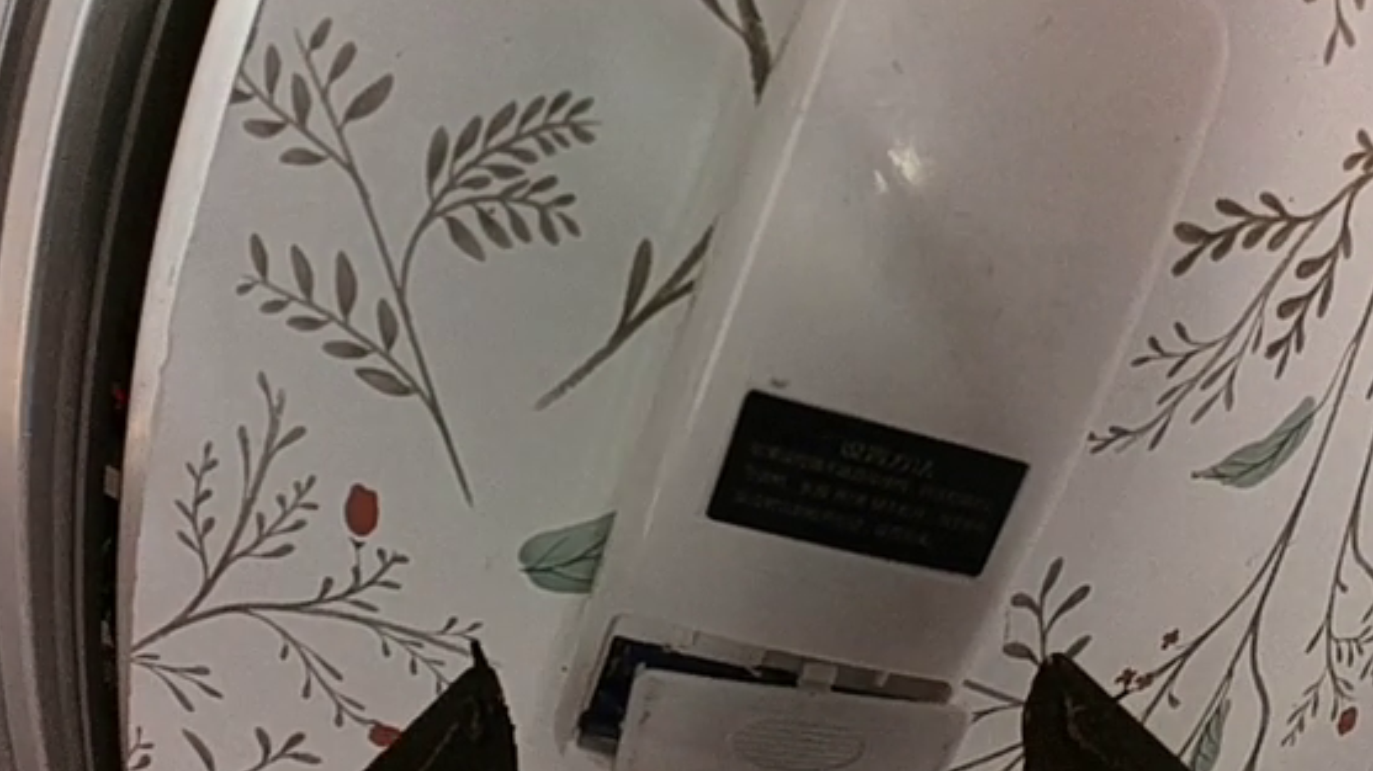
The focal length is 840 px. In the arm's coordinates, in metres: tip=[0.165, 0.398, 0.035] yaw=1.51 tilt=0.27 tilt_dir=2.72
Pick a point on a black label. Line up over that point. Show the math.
Black label: at (814, 476)
Where the gripper would land: (759, 663)
Error right in the image: about 0.007 m
Error up in the image: about 0.027 m
Image right, in the arm's axes = (cos(yaw), sin(yaw)) = (cos(1.51), sin(1.51)) = (0.061, 0.998)
Image up, in the arm's axes = (-sin(yaw), cos(yaw)) = (-0.998, 0.061)
Move = error right * image right + error up * image up = 0.007 * (0.061, 0.998) + 0.027 * (-0.998, 0.061) = (-0.027, 0.009) m
Goal = tip + move = (0.165, 0.398) + (-0.027, 0.009) = (0.138, 0.407) m
Length of the move = sqrt((-0.027)^2 + 0.009^2) = 0.028 m
Lined up before moving (within 0.02 m)? 0.028 >= 0.02, so no
